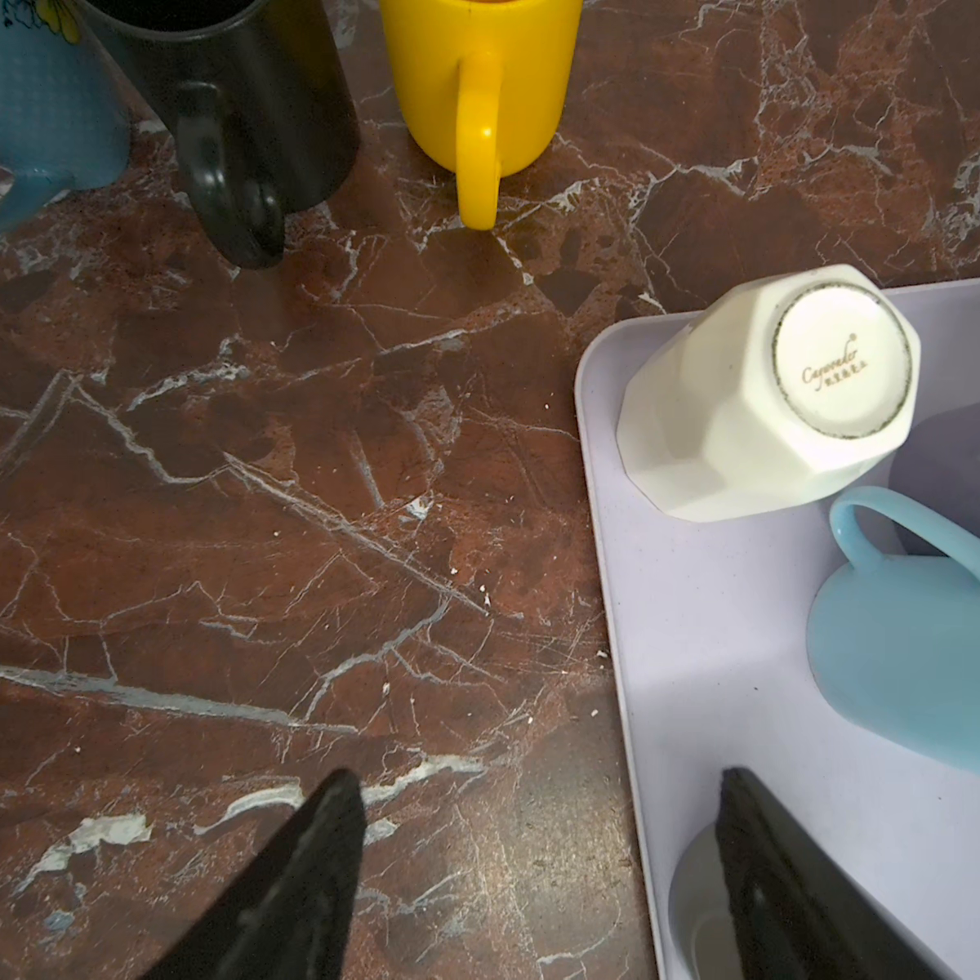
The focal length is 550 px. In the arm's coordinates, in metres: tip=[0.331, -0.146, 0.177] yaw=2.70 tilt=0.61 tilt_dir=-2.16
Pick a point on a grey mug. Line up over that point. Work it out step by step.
Grey mug: at (693, 917)
Going straight down, the gripper lands at: (498, 655)
Offset right in the picture ≈ 0.086 m
Offset up in the picture ≈ -0.103 m
Picture right, in the arm's axes = (cos(yaw), sin(yaw)) = (cos(2.70), sin(2.70)) = (-0.904, 0.427)
Picture up, in the arm's axes = (-sin(yaw), cos(yaw)) = (-0.427, -0.904)
Move = offset right × picture right + offset up × picture up = 0.086 × (-0.904, 0.427) + (-0.103) × (-0.427, -0.904) = (-0.034, 0.130) m
Goal = tip + move = (0.331, -0.146) + (-0.034, 0.130) = (0.297, -0.016) m
Distance to move = √((-0.034)² + 0.130²) = 0.134 m
Lined up already (within 0.02 m)? 0.134 ≥ 0.02, so no
